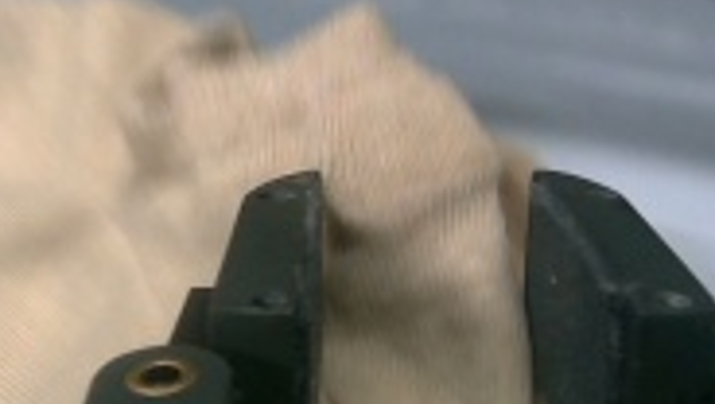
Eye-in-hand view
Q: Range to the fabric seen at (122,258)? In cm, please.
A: 11.8 cm
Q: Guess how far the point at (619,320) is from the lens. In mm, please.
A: 70 mm
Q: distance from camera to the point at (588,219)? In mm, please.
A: 86 mm
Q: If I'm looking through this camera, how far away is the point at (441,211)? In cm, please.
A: 9.7 cm
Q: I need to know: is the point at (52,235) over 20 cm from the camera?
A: No
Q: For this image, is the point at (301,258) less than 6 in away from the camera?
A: Yes
